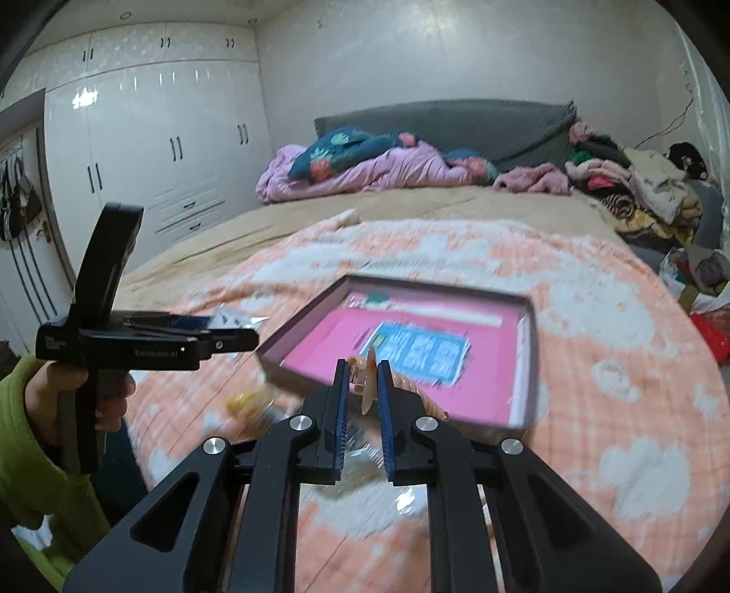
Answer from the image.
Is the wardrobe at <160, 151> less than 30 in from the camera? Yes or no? no
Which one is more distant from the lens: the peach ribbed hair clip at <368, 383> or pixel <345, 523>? My answer is pixel <345, 523>.
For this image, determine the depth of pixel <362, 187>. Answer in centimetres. Somewhere near 153.9 cm.
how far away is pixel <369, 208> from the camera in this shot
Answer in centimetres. 112.3 cm from the camera.
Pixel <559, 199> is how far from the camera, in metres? Its depth is about 1.013 m.
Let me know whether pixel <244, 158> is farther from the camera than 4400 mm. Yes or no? no
